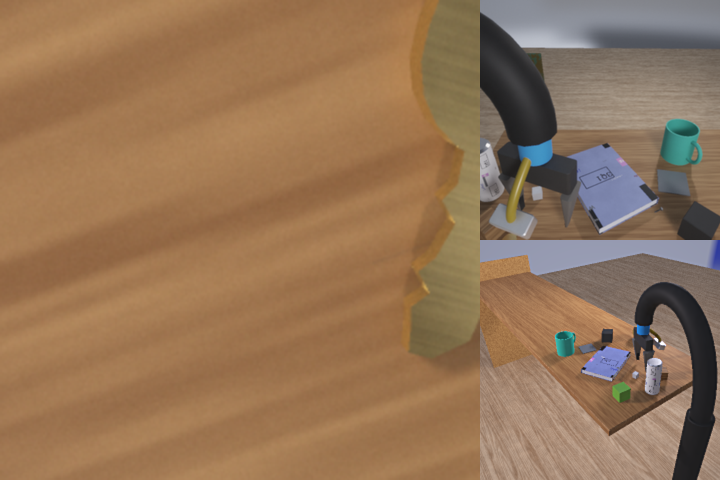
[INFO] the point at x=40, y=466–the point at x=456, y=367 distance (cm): 4.7
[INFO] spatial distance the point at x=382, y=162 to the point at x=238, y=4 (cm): 2.2
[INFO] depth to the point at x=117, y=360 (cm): 9.8
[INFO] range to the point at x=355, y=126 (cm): 9.4
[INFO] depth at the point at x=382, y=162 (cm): 9.5
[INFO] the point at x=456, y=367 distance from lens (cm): 10.4
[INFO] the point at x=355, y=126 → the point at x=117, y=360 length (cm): 3.5
